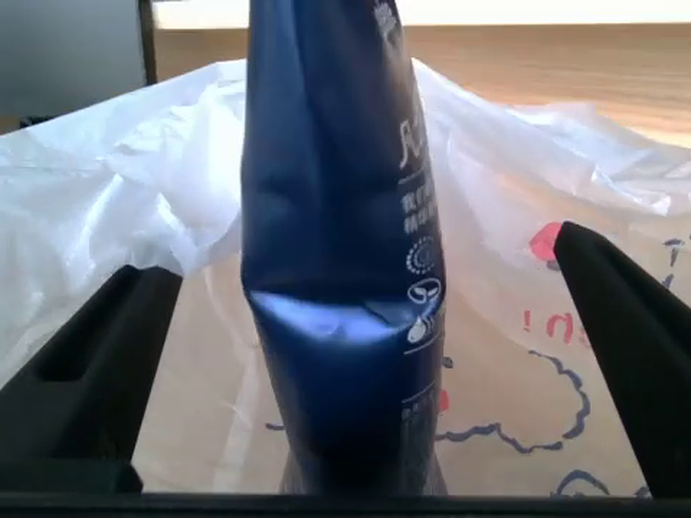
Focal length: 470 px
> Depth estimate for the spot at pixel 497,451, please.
~188 mm
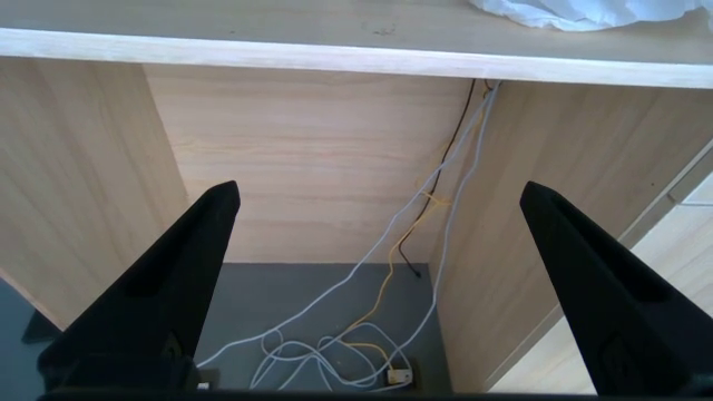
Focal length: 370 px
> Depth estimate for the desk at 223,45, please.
~223 mm
